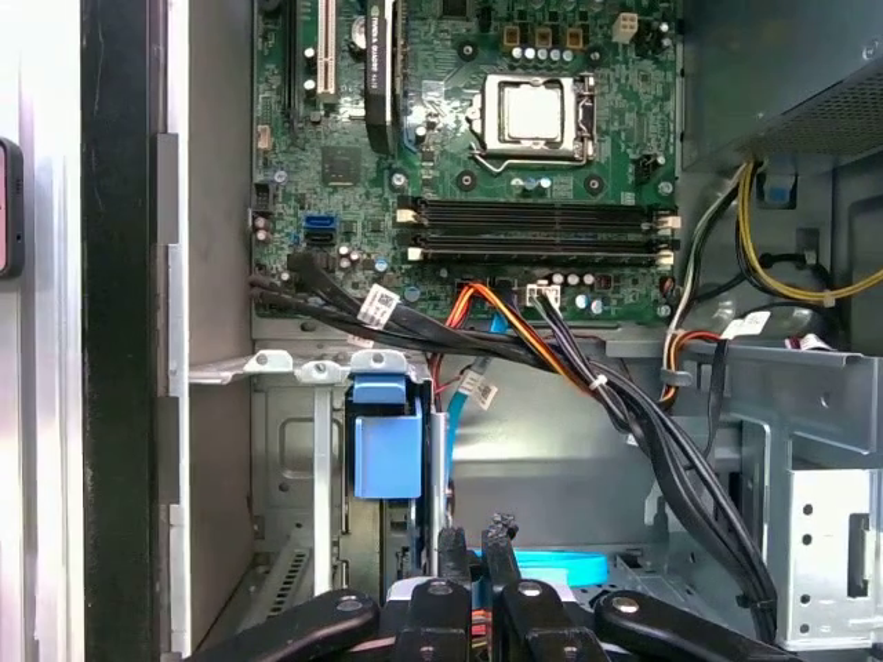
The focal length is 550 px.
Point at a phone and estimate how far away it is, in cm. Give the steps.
Location: (10, 155)
Endpoints: (12, 142), (12, 277)
Apparent span = 277 - 142 = 135 px
Physical span ≈ 7.5 cm
Depth = focal length · physical span / apparent span = 550 · 7.5 / 135 = 30.6 cm
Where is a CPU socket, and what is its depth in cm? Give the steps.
Location: (522, 116)
Endpoints: (468, 117), (577, 117)
Apparent span = 577 - 468 = 109 px
Physical span ≈ 6.3 cm
Depth = focal length · physical span / apparent span = 550 · 6.3 / 109 = 31.8 cm
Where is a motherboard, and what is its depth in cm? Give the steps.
Location: (449, 144)
Endpoints: (254, 161), (675, 161)
Apparent span = 675 - 254 = 421 px
Physical span ≈ 24.5 cm
Depth = focal length · physical span / apparent span = 550 · 24.5 / 421 = 32.0 cm
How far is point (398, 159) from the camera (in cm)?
31.2
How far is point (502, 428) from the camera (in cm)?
33.9
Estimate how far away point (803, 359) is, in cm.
21.3
